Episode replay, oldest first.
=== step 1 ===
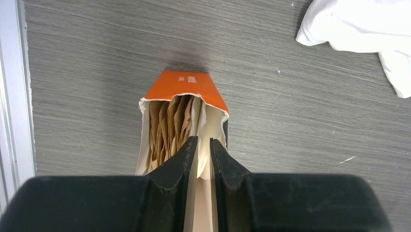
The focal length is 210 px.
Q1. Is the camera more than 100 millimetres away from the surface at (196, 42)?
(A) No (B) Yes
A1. B

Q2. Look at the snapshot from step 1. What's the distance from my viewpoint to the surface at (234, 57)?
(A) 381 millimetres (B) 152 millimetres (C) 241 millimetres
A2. C

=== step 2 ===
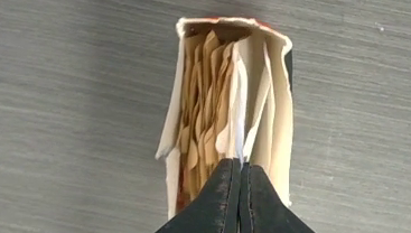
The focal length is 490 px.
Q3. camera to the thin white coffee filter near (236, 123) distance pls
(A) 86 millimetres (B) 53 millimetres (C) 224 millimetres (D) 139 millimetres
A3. C

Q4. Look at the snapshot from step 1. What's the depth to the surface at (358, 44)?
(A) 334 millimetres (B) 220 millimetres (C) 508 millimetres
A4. B

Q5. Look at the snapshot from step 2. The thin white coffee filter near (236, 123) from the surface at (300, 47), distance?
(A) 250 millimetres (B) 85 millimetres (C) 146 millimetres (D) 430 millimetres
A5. C

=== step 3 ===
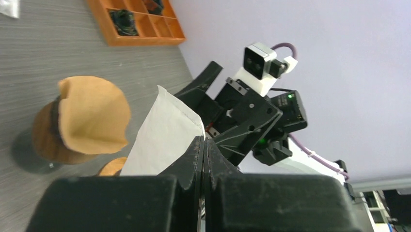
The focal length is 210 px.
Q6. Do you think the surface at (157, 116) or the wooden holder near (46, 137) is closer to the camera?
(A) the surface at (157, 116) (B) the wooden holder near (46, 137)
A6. A

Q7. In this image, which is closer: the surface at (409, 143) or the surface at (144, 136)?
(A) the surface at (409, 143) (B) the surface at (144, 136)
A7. B

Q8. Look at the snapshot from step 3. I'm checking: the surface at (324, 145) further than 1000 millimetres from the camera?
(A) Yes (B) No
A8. B

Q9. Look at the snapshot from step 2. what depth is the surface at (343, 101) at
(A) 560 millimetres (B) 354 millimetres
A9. B

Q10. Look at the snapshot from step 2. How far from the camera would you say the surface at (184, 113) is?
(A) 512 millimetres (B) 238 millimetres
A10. B

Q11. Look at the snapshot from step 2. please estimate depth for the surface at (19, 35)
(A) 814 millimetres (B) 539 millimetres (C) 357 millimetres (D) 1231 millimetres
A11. C

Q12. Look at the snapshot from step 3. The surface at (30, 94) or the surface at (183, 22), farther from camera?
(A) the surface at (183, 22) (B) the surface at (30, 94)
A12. A

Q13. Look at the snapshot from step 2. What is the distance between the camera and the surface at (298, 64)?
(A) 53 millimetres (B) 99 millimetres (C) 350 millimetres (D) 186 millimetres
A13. C

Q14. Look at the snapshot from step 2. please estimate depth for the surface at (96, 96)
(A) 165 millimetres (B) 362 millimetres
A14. B

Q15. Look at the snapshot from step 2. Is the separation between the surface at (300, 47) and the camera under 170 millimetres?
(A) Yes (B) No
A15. B

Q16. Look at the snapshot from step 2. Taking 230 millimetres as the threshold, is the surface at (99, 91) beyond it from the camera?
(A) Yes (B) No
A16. A

